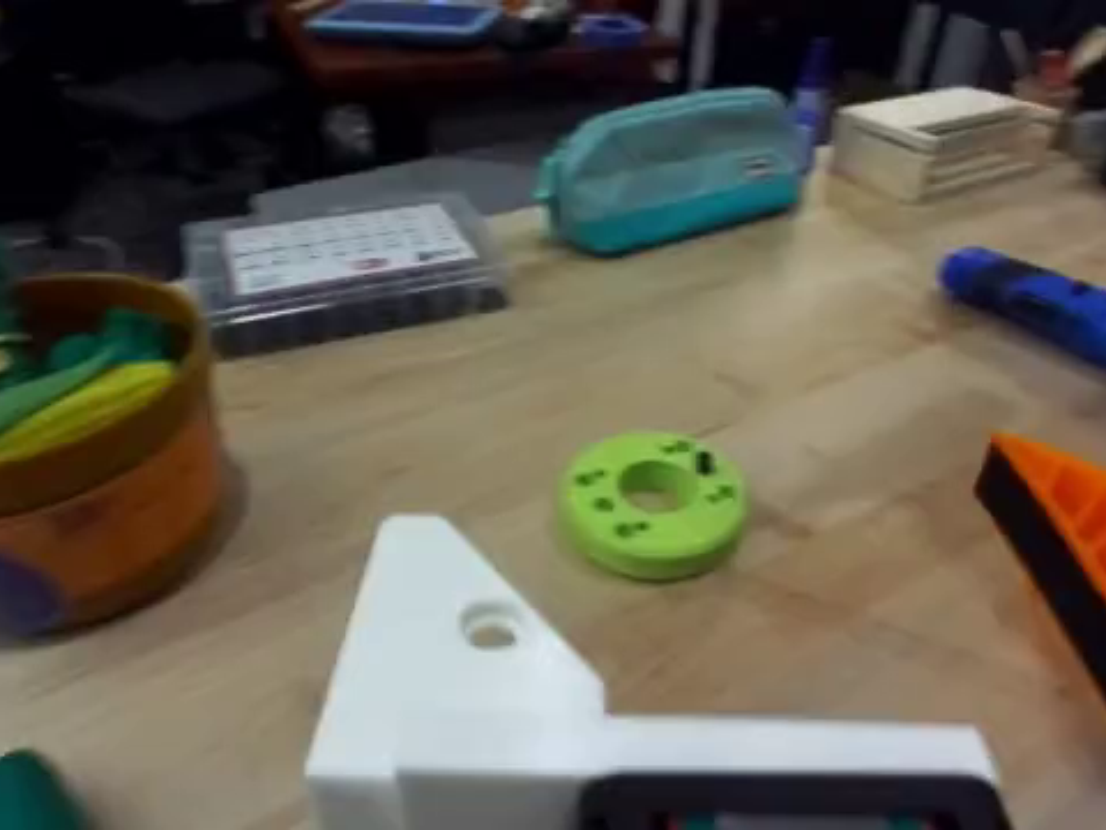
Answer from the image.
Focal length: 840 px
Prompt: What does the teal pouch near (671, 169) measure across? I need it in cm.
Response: 10.3cm, roughly.

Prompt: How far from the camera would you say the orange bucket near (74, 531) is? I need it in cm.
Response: About 31.2cm.

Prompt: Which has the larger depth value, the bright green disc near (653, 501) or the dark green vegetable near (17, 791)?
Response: Looks like the bright green disc.

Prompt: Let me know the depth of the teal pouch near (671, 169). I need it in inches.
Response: The camera is 25.5in from the teal pouch near (671, 169).

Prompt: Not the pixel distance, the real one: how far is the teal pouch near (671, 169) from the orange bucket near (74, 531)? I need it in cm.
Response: I'd say 48.2cm.

